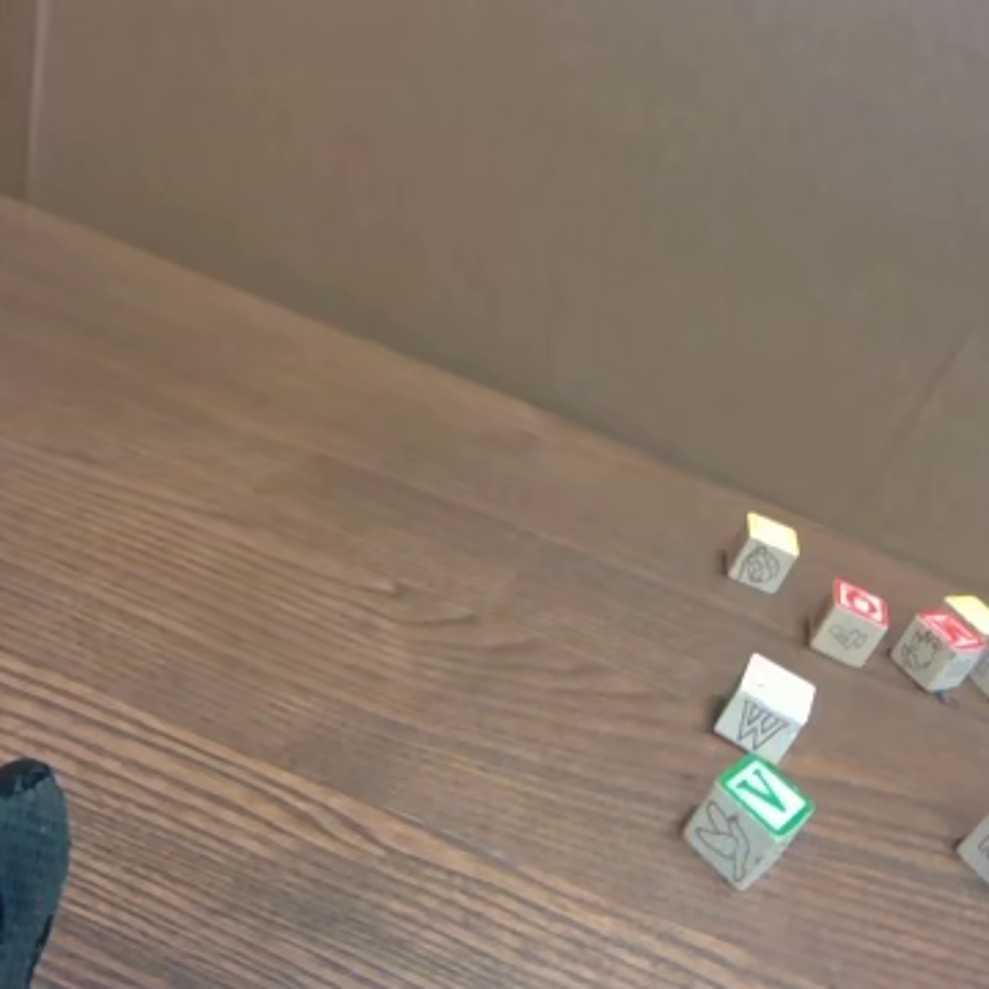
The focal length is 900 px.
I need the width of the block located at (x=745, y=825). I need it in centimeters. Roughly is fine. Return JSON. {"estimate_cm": 4}
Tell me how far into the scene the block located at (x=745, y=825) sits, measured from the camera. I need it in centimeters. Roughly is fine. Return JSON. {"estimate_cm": 31}
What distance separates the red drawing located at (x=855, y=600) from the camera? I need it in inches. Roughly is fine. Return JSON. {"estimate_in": 19}
